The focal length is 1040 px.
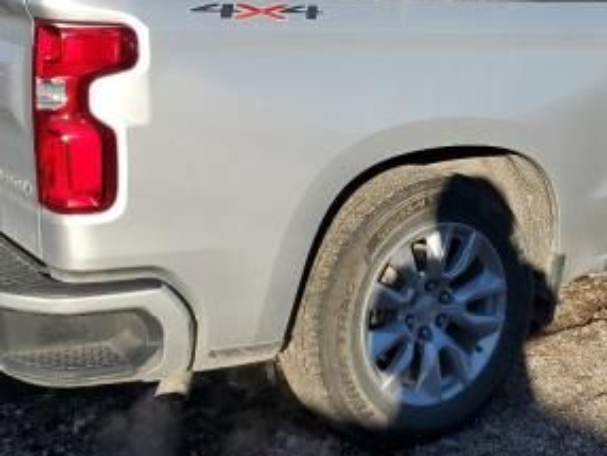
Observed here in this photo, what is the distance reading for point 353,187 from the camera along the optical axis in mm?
3164

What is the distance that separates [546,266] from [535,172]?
360 millimetres

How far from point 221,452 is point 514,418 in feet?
3.30

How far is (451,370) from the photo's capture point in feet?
11.4

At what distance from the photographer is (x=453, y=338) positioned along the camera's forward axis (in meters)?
3.45

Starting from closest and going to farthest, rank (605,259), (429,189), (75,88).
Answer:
(75,88), (429,189), (605,259)

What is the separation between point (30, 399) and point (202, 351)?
120cm

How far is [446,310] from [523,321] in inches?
12.6

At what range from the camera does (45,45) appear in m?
2.59

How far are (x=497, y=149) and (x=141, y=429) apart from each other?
153cm

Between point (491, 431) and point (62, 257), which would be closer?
point (62, 257)

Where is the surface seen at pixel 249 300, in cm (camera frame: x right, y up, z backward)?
(-15, -20, -295)

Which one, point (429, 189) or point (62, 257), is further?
point (429, 189)

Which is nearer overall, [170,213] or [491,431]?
[170,213]

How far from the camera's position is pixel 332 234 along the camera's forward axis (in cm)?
311

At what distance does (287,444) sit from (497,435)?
703mm

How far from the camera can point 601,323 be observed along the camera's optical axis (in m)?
4.49

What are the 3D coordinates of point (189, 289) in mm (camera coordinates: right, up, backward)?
(-296, -161, -2845)

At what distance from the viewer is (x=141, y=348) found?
9.27ft

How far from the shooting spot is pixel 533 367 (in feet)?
13.2

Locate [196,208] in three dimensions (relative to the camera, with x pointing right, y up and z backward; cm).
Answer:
(-27, 5, -277)

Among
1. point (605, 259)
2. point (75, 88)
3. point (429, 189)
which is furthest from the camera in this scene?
point (605, 259)

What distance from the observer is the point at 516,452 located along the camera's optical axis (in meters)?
3.39
